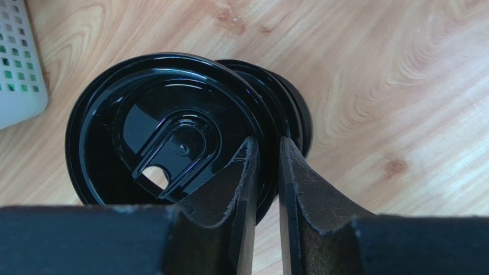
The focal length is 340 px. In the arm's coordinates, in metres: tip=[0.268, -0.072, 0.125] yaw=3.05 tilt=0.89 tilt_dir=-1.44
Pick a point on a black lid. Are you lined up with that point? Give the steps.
Black lid: at (167, 114)
Where the gripper would land if lowered vertically: (309, 128)
Gap right in the image ≈ -0.052 m
Gap up in the image ≈ 0.014 m
Image right, in the arm's axes = (cos(yaw), sin(yaw)) = (cos(3.05), sin(3.05)) = (-0.996, 0.091)
Image up, in the arm's axes = (-sin(yaw), cos(yaw)) = (-0.091, -0.996)
Move = gap right * image right + gap up * image up = -0.052 * (-0.996, 0.091) + 0.014 * (-0.091, -0.996) = (0.051, -0.019) m
New position = tip + move = (0.268, -0.072) + (0.051, -0.019) = (0.319, -0.091) m
Distance to move = sqrt(0.051^2 + (-0.019)^2) = 0.054 m
Lined up (within 0.02 m)? 0.054 >= 0.02, so no
